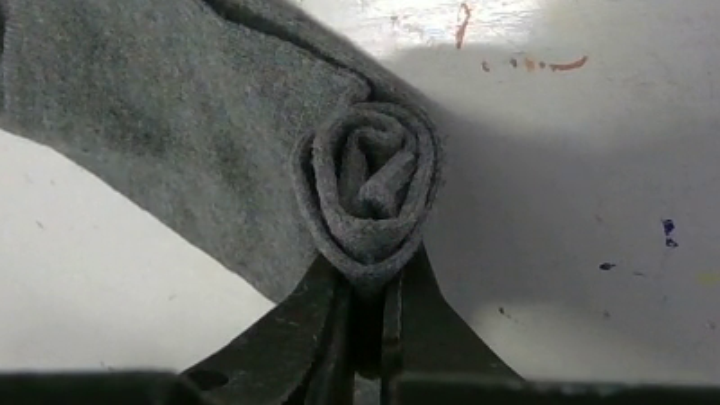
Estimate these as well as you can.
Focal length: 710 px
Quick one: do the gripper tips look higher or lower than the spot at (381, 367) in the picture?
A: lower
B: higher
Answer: B: higher
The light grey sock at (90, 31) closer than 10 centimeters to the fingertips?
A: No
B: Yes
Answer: B: Yes
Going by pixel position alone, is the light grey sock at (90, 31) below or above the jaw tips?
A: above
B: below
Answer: A: above
